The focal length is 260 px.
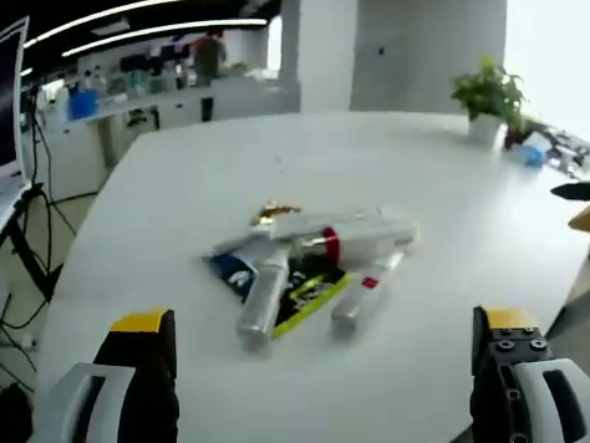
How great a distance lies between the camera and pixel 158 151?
2.346ft

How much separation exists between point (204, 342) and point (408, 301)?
8.51 inches

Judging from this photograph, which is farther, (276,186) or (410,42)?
(410,42)

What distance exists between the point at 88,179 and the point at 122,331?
2.75 meters

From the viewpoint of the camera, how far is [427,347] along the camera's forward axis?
21.1 centimetres

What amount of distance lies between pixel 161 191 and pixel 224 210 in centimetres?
17.5

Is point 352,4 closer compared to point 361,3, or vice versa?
point 352,4

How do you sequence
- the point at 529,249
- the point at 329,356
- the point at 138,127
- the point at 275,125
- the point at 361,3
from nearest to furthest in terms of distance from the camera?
1. the point at 329,356
2. the point at 529,249
3. the point at 275,125
4. the point at 361,3
5. the point at 138,127

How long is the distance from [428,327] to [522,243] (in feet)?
0.89

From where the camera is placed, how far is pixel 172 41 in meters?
3.75

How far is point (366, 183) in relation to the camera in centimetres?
51.2

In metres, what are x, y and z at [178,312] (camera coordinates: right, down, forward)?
(-0.125, 0.100, 0.253)

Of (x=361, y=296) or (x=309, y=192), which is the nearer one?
(x=361, y=296)

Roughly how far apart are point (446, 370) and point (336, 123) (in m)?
0.94

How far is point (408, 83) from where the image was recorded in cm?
246.7

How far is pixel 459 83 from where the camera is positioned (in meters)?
0.83

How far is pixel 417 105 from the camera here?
2481 millimetres

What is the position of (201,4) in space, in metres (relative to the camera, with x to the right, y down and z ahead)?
(-1.895, -4.017, 3.490)

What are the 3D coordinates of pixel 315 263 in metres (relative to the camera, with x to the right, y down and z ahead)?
(0.025, 0.051, 0.319)

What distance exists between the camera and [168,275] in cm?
29.9

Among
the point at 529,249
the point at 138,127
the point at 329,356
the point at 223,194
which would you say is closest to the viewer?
the point at 329,356

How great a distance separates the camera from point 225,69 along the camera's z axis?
3.37 metres

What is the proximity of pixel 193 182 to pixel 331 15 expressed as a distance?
8.701ft
